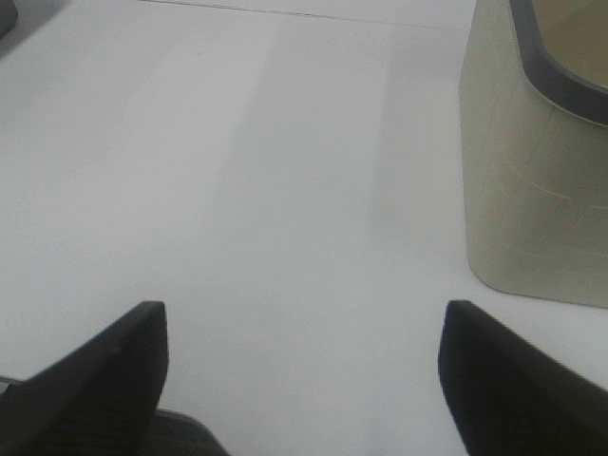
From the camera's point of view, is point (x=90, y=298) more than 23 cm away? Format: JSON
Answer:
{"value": true}
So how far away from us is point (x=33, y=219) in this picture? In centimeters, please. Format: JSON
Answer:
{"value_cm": 44.8}
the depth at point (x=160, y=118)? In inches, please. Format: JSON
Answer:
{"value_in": 21.3}
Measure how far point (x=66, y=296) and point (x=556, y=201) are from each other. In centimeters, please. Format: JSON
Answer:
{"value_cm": 37.4}
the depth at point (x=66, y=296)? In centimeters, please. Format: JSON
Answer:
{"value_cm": 39.6}
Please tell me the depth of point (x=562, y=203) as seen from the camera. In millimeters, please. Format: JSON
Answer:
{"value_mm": 300}
